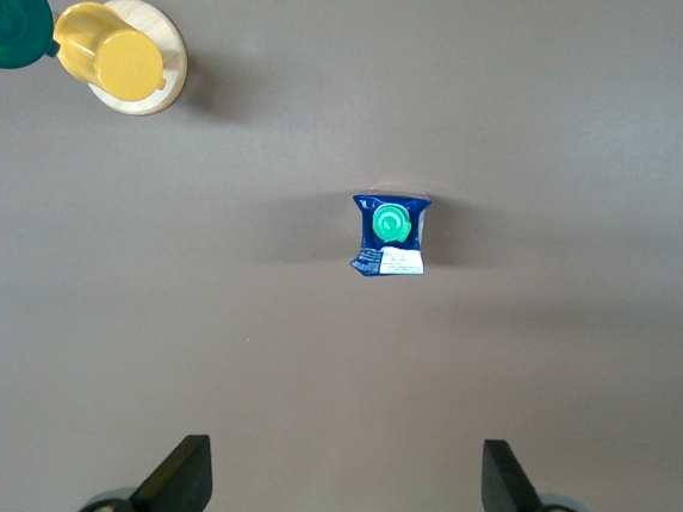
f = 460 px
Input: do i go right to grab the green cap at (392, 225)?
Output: Yes.
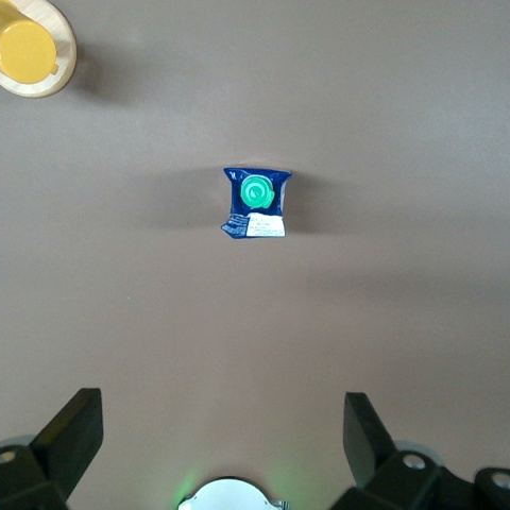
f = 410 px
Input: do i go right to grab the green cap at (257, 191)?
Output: Yes.
